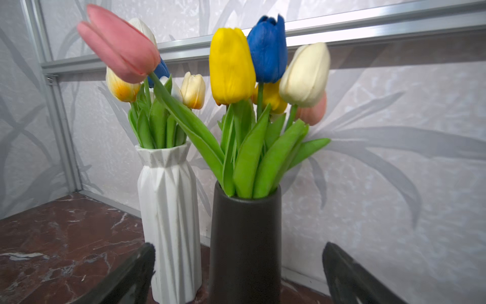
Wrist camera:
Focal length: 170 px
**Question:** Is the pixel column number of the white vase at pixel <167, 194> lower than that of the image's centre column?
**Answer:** Yes

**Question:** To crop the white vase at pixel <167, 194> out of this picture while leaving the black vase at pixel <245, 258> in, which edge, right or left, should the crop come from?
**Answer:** Left

